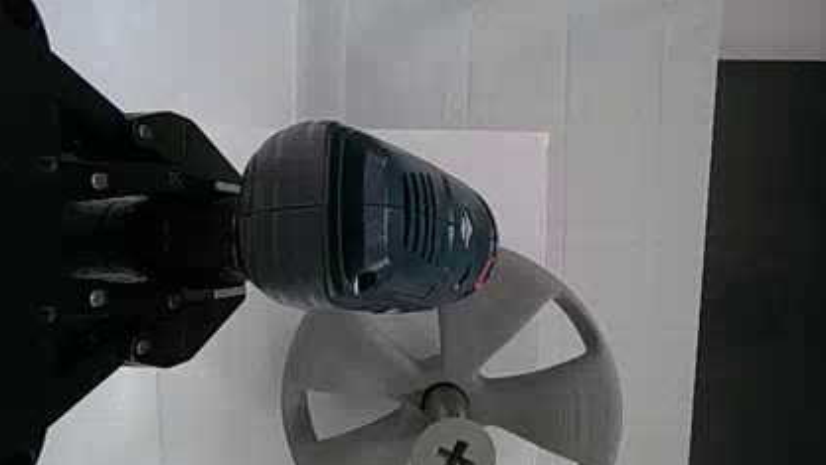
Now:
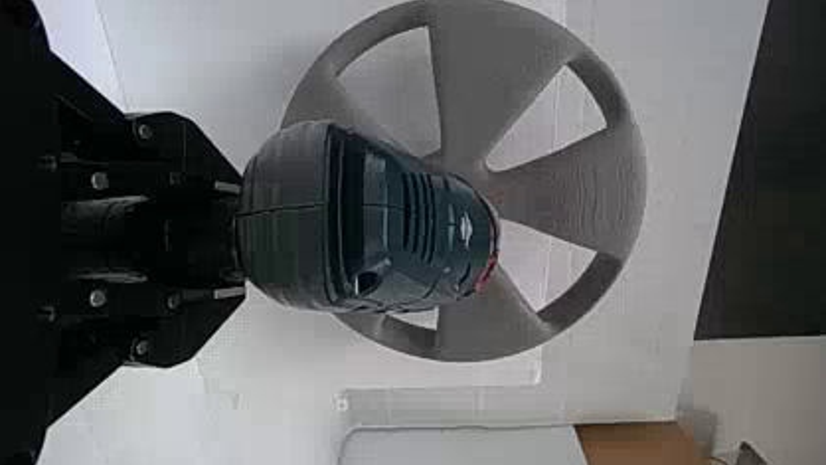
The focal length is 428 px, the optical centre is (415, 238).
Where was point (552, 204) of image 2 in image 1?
[538, 418]
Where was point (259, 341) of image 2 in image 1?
out of view
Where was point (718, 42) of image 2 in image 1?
[673, 220]
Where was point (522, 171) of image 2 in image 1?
[511, 383]
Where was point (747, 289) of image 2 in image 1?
[730, 451]
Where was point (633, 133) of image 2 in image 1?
[607, 360]
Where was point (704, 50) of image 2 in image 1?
[662, 225]
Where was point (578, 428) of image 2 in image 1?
out of view
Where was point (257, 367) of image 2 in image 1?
out of view
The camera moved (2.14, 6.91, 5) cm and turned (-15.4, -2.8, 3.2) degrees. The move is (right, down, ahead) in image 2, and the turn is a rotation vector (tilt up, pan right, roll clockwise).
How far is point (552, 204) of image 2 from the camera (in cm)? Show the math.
In image 1: (538, 418)
Lens distortion: small
With the camera's turn undone = (538, 418) rotated by (15.4, 2.8, -3.2) degrees = (558, 288)
Shift in y = 288 - 204 = 84 px
Pixels from centre = 288 - 238 = 50 px
Depth = (focal length × move down - pixels from centre × move ahead) / shift = (428 × 6.91 - 50 × 5) / 84 = (2957.48 - 250) / 84 = 2707.48 / 84 = 32.2 cm
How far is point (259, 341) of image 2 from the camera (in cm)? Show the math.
In image 1: out of view, so can't triangulate
Depth by eye ≈ 47.7 cm
